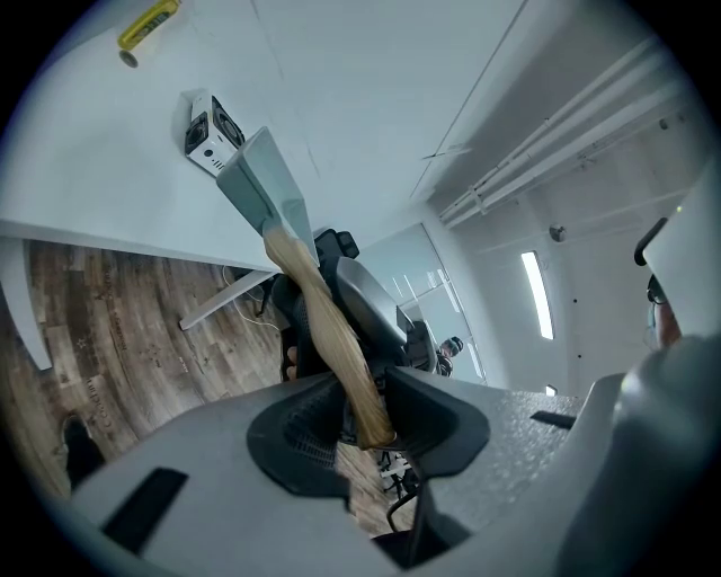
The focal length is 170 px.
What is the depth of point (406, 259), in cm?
269.4
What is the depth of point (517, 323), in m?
2.617
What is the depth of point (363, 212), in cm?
196.5
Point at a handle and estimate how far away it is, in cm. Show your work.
Location: (331, 334)
Edges: (313, 342), (349, 325)
Size in the image = √((349 - 313)² + (342 - 325)²) = 40 px
Actual size ≈ 2.0 cm
Distance = focal length × actual size / size in the image = 170 × 2.0 / 40 = 8.5 cm
